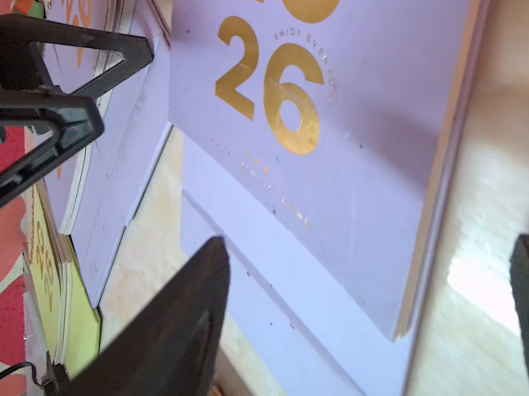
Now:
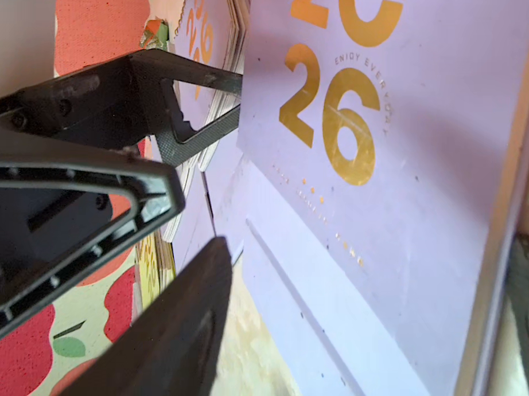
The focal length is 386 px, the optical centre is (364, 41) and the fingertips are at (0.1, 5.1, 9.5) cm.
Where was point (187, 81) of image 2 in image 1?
[60, 43]
